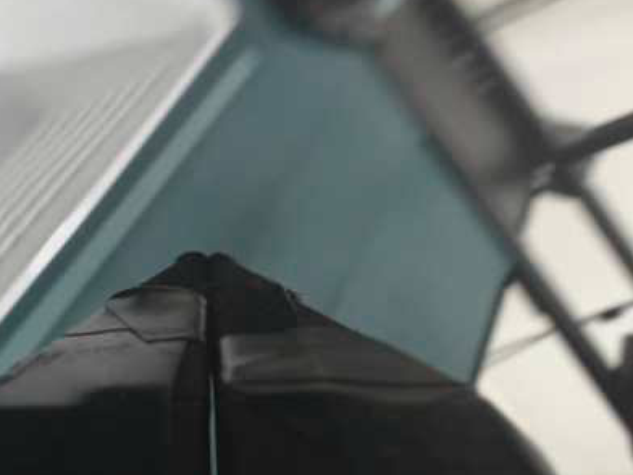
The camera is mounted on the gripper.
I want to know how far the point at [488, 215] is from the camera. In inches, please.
It's roughly 33.2 in from the lens.
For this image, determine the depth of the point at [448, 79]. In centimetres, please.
I'd estimate 85.3 cm.
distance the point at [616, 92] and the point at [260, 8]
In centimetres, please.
Best guess: 84.1 cm.
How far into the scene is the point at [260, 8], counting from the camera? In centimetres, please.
69.7 cm, roughly.
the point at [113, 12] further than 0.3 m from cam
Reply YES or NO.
YES.
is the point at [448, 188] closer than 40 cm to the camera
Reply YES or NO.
NO.
